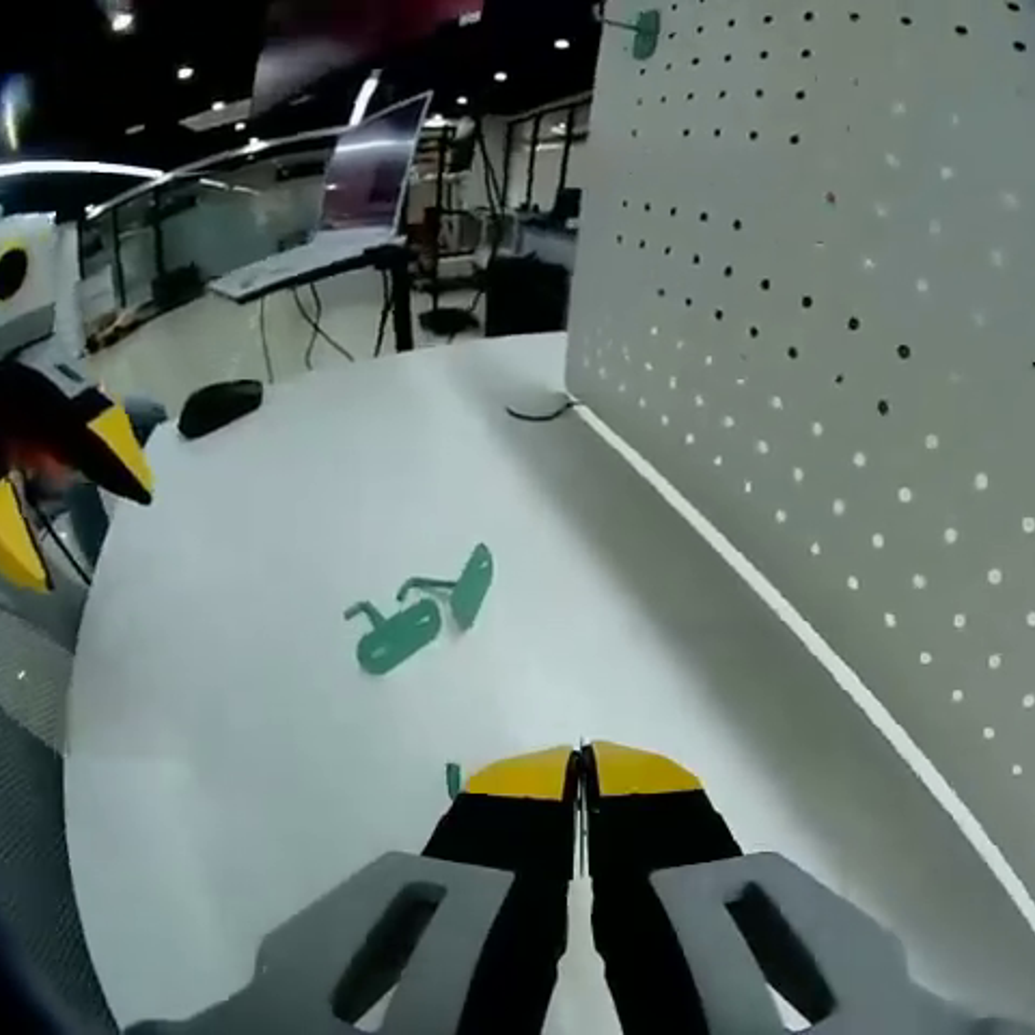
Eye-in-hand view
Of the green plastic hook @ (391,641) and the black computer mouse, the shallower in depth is the green plastic hook.
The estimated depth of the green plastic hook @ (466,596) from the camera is twenty centimetres.
